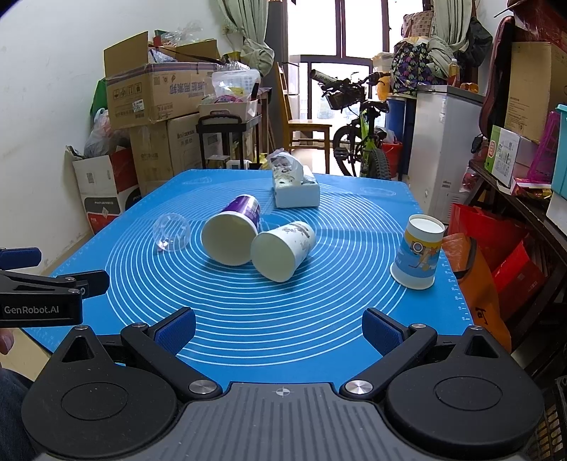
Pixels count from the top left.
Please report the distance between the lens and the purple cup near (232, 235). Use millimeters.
Estimated at 354 millimeters.

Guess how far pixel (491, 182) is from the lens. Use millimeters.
I'd say 798 millimeters.

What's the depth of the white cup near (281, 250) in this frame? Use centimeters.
Estimated at 32.2 centimeters.

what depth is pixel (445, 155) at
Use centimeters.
Roughly 118.2 centimeters from the viewpoint.

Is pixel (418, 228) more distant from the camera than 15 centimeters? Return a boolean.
True

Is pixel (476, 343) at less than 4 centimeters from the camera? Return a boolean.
False

